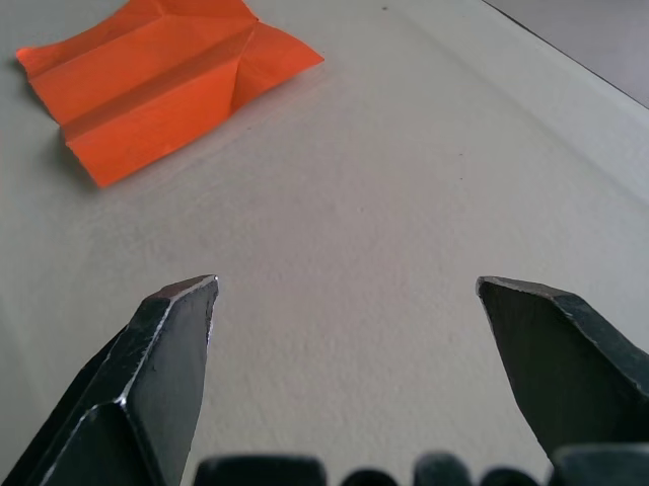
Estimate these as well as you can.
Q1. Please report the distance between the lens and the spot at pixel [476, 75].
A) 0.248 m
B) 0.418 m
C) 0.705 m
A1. A

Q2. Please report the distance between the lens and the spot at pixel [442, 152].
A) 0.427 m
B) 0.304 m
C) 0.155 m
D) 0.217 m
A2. D

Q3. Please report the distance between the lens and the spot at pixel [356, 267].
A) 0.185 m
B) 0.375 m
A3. A

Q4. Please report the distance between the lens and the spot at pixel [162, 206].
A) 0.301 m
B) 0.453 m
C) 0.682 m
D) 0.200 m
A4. D

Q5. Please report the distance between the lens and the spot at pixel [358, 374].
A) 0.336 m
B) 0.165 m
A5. B

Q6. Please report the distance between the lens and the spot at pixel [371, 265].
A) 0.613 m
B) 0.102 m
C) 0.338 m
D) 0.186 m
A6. D

